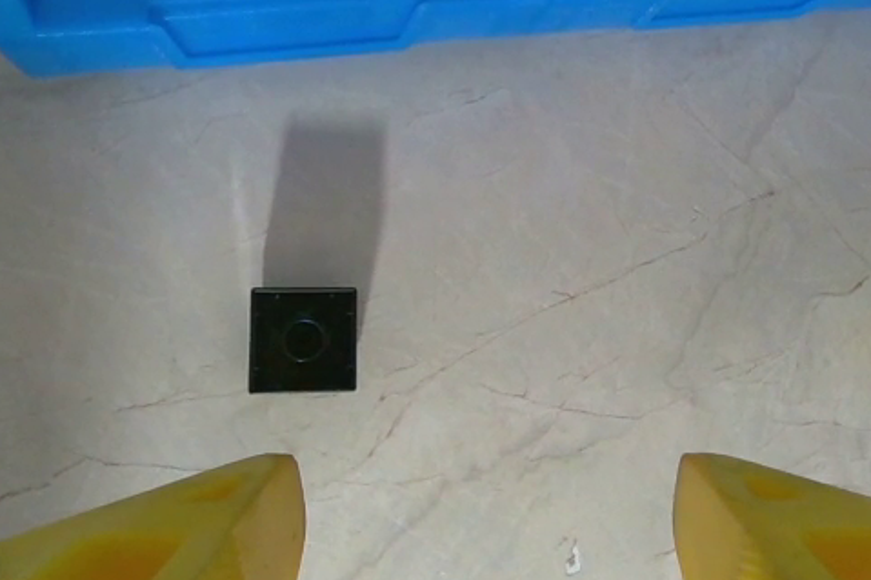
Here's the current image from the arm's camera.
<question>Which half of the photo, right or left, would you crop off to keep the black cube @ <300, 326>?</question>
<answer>right</answer>
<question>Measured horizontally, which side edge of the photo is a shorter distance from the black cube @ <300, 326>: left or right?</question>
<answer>left</answer>
